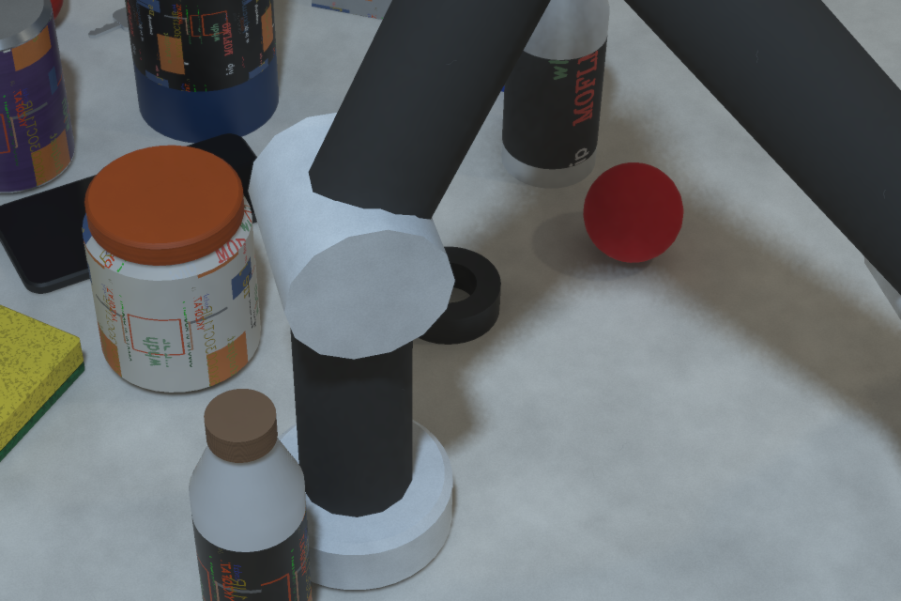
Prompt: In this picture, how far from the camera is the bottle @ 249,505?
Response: About 76.6 cm

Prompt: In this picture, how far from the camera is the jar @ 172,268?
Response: About 90.1 cm

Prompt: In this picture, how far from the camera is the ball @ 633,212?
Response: About 100.4 cm

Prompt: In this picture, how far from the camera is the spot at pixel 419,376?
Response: About 97.7 cm

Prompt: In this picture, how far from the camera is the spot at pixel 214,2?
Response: About 104.3 cm

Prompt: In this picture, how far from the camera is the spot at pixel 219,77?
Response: About 108.1 cm

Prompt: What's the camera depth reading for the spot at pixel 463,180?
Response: About 109.3 cm

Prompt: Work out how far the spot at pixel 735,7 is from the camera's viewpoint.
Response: About 66.8 cm

